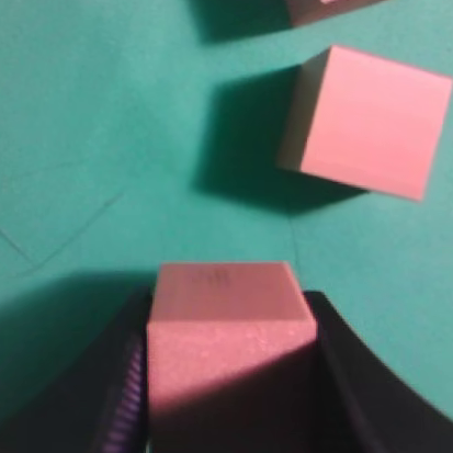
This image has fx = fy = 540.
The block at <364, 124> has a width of thirty-eight millimetres.
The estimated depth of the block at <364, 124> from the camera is one hundred twenty-three millimetres.
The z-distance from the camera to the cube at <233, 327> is ninety-six millimetres.
